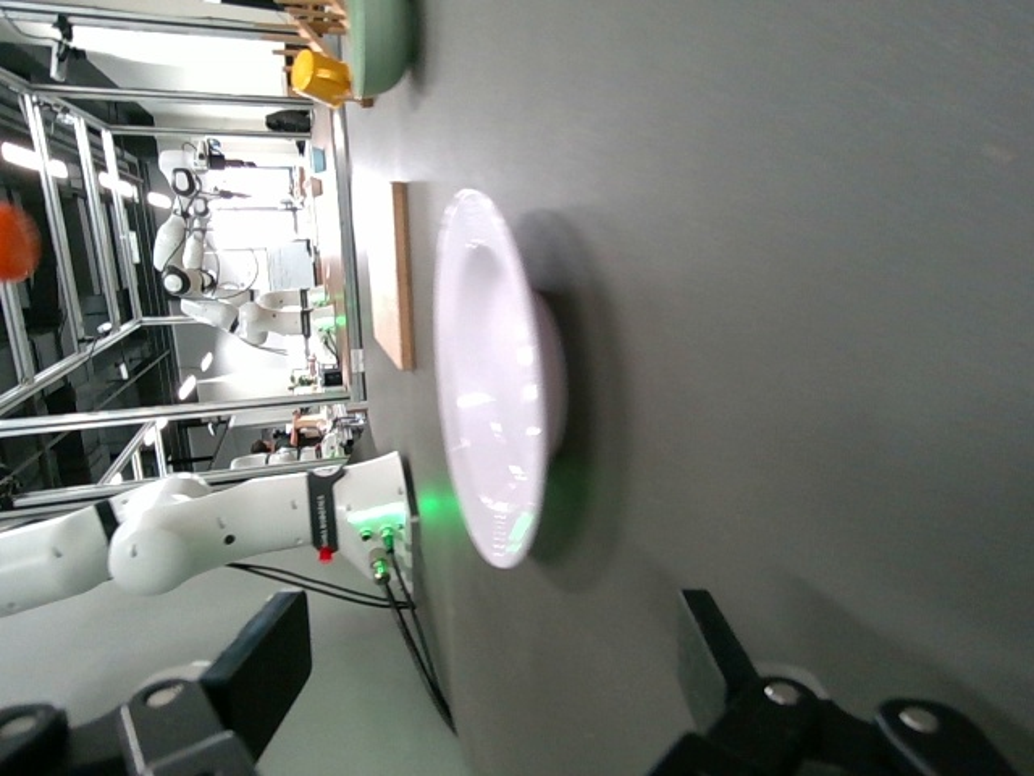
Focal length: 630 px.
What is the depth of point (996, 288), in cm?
12.1
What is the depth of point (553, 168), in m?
0.322
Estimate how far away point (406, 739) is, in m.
0.755
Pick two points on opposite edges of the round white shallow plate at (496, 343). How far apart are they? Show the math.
True size ~ 18.7 cm
Edges: (488, 198), (512, 564)
Apparent size = sqrt((512 - 488)**2 + (564 - 198)**2) = 367 px
